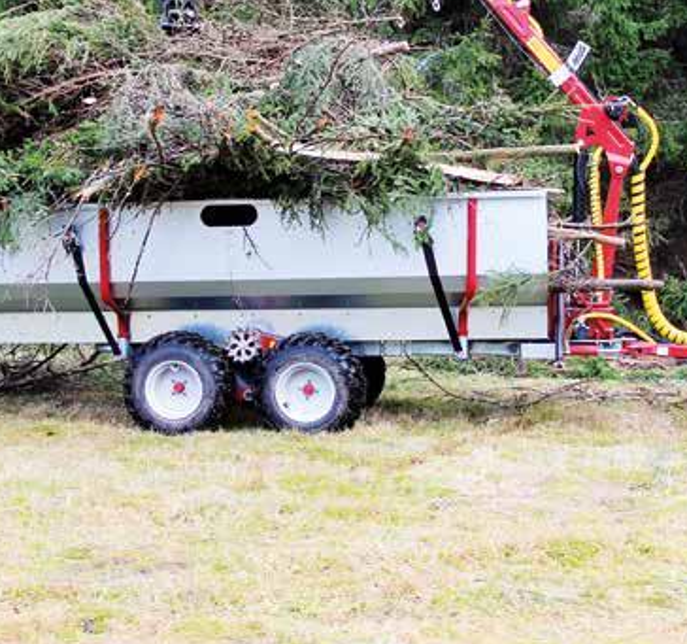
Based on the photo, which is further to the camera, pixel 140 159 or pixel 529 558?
pixel 140 159

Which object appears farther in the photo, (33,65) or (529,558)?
(33,65)

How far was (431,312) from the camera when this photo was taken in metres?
9.86

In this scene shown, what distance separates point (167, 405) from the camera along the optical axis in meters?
10.2

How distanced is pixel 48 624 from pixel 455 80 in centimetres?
1072

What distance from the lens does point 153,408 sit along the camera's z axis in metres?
10.2

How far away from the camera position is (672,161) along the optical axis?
1784 cm

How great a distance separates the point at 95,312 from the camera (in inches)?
402

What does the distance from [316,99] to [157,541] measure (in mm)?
3807

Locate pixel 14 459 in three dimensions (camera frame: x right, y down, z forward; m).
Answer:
(-1.87, 0.78, 9.13)

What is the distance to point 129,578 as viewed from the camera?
6316 millimetres

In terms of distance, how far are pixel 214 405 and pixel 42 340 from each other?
51.2 inches

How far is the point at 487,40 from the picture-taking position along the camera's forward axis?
16.7 m

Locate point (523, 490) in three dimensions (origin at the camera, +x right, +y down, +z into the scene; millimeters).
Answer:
(923, 859, 8034)

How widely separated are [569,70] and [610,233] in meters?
1.31

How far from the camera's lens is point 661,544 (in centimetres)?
663

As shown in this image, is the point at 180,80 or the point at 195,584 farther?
the point at 180,80

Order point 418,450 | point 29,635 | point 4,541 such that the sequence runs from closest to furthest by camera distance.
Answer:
point 29,635 < point 4,541 < point 418,450

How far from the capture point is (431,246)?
377 inches

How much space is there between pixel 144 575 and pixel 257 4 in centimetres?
587

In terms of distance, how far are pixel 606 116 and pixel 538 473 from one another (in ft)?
10.5

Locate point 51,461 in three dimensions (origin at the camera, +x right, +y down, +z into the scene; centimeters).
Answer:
(-164, 79, 906)

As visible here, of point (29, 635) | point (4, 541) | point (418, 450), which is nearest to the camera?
point (29, 635)
